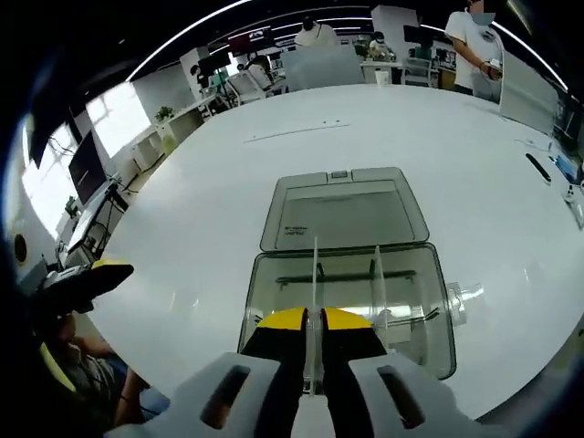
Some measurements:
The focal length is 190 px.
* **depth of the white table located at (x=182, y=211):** 13.2 inches.
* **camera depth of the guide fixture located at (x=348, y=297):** 6.9 inches.
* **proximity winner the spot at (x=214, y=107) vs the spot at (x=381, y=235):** The spot at (x=381, y=235).
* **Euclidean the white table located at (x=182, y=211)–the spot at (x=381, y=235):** 14.4 inches.
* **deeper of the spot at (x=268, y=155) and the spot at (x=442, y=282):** The spot at (x=268, y=155).
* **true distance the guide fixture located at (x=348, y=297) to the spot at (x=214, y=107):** 176.1 inches.
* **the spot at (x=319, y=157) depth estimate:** 13.7 inches.
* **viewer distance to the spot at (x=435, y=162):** 11.0 inches.
